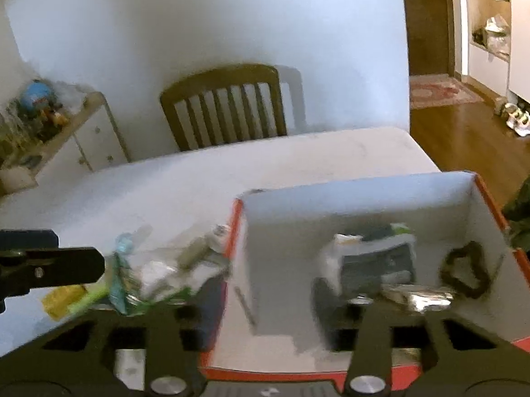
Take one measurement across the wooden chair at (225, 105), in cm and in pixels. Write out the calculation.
Actual size ≈ 44.4 cm
Edge pixels: (164, 115), (282, 96)
Size in the image = √((282 − 164)² + (115 − 96)²) = 120 px
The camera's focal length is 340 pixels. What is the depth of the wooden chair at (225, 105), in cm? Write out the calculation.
Depth = focal length × actual size ÷ size in the image = 340 × 44.4 ÷ 120 = 125.8 cm
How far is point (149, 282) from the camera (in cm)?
42.4
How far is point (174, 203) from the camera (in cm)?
59.1
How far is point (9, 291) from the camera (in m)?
0.112
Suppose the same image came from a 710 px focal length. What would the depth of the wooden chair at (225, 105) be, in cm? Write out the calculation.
Depth = focal length × actual size ÷ size in the image = 710 × 44.4 ÷ 120 = 262.7 cm
